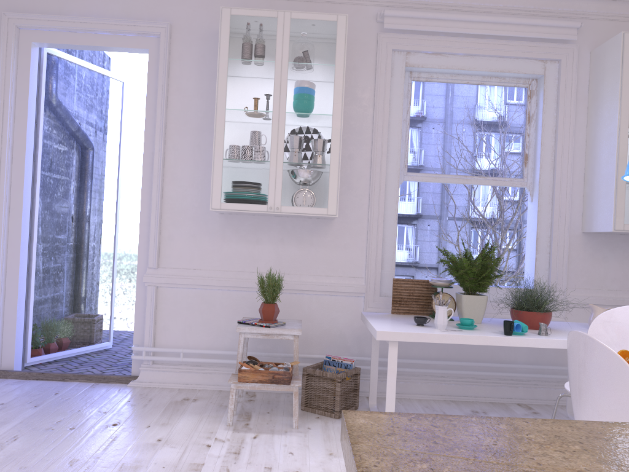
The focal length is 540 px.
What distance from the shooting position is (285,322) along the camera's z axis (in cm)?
344

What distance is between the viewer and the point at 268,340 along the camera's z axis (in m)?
3.88

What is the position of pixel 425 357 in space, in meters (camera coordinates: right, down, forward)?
(0.80, 0.87, 3.91)

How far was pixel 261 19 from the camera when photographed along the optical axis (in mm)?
3491

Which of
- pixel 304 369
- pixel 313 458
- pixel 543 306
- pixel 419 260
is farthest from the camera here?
pixel 419 260

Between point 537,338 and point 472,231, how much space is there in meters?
4.52

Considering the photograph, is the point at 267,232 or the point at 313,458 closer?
the point at 313,458

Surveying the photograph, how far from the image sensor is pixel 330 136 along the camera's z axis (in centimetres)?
350

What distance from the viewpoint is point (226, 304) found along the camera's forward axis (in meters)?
3.87

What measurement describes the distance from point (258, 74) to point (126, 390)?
2276mm

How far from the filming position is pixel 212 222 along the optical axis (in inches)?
152

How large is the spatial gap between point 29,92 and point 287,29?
1.93 meters

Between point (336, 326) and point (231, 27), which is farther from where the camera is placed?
point (336, 326)

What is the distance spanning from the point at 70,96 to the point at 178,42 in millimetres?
1115

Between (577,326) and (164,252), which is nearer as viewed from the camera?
(577,326)

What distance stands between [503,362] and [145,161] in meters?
2.96

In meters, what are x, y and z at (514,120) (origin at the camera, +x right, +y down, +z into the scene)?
(1.50, -0.87, 4.08)

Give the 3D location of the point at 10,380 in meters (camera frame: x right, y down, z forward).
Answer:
(-2.11, 1.00, 3.78)

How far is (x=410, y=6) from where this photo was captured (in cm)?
391

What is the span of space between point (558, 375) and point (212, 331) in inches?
97.5

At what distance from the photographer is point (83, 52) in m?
5.18

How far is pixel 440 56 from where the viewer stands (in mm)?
3955

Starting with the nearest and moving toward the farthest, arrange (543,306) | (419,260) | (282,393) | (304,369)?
(543,306), (304,369), (282,393), (419,260)
